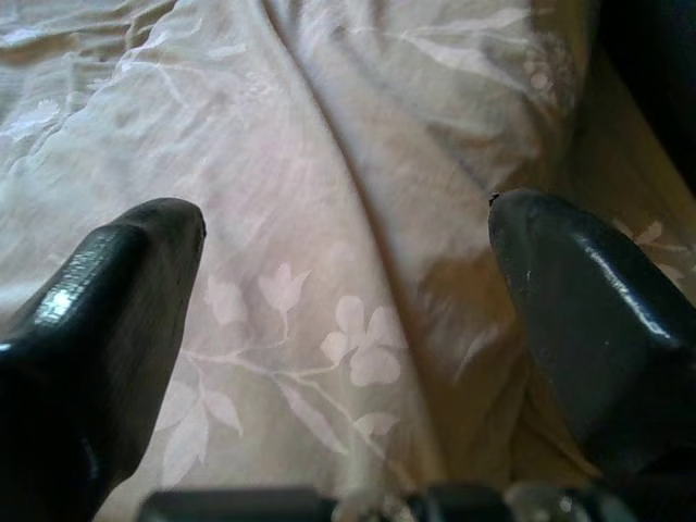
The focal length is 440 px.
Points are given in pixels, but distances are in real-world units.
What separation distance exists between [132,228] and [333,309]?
139mm

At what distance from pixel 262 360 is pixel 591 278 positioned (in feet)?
0.524

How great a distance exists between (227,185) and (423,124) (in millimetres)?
118

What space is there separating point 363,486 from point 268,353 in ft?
0.227

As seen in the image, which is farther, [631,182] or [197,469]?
[631,182]

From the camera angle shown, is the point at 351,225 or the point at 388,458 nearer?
the point at 388,458

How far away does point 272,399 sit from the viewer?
19.2 centimetres

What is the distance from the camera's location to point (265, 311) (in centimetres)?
21.2

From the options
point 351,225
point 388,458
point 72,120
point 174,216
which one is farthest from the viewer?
point 72,120

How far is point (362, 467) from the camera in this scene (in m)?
0.175

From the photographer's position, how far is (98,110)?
0.348 metres

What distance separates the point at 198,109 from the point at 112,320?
0.274 m

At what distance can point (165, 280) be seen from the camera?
0.078 metres

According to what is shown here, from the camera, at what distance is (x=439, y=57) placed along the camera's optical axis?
0.893 feet

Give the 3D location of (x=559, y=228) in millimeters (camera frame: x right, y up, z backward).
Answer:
(37, 5, -75)

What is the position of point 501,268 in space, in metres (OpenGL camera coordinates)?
(0.035, -0.003, -0.098)

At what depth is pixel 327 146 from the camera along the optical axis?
0.253m

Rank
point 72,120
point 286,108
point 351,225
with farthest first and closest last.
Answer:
point 72,120 > point 286,108 > point 351,225

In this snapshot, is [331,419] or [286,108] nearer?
[331,419]

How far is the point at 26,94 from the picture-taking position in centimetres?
42.7

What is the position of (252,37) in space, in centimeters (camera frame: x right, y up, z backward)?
(-6.7, 16.0, -32.0)

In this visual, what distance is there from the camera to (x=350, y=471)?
175 millimetres

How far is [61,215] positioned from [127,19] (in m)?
0.293
